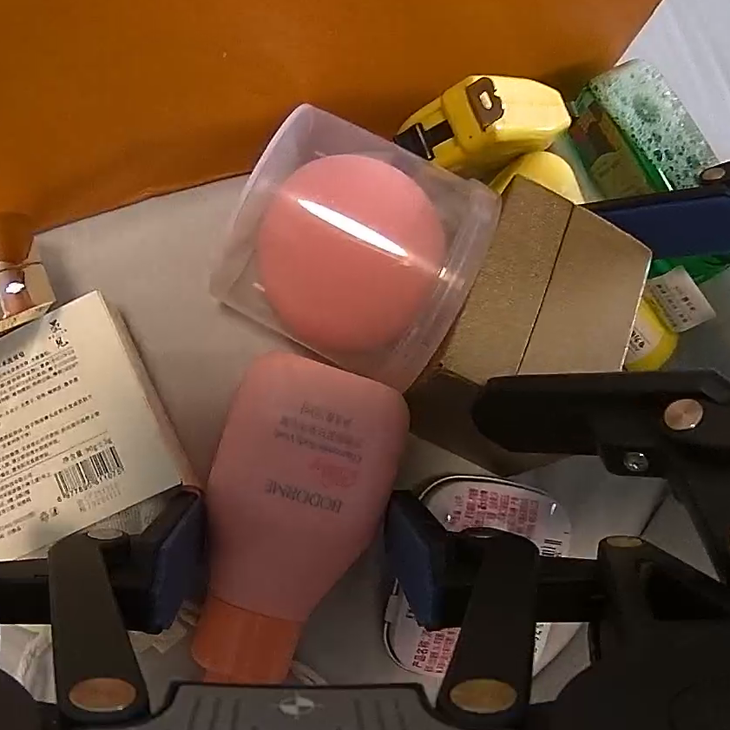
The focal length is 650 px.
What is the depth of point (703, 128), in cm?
24.1
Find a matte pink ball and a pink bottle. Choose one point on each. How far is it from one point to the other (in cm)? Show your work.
Matte pink ball: pixel (352, 244), depth ≈ 14.7 cm
Pink bottle: pixel (314, 437), depth ≈ 13.9 cm
Offset in the image plane ≈ 4.4 cm
Depth offset = 14.7 - 13.9 = 0.8 cm
Distance = sqrt(offset in the image plane^2 + depth offset^2) = sqrt(4.4^2 + 0.8^2) = 4.5 cm
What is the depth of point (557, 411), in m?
0.117
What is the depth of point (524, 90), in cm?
16.5
